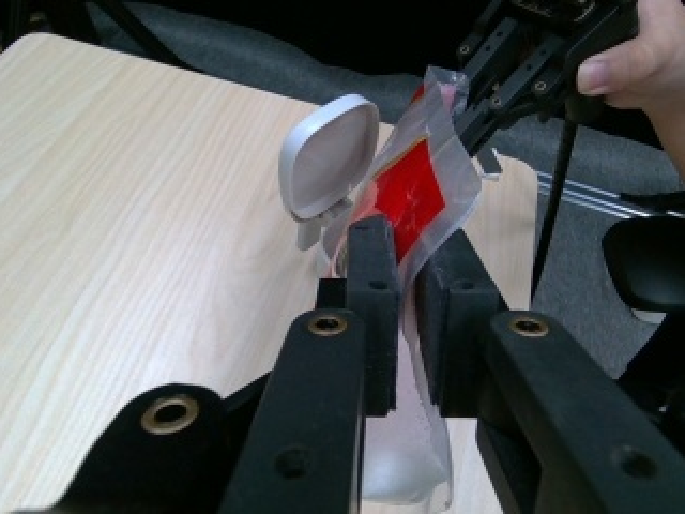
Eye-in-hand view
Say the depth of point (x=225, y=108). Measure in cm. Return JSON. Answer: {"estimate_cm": 50.8}
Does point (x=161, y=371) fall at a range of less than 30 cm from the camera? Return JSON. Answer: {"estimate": false}
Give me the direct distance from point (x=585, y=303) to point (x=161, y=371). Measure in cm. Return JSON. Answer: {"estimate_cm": 105.8}
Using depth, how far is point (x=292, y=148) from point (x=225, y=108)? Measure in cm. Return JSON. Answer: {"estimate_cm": 29.0}
